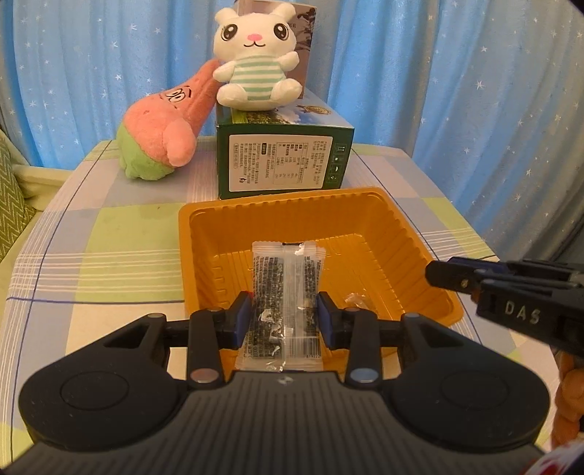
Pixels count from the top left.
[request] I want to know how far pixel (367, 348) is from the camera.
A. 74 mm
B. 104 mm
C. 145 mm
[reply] A
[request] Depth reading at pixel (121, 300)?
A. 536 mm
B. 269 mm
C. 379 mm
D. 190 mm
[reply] B
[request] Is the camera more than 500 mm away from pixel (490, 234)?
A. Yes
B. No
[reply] A
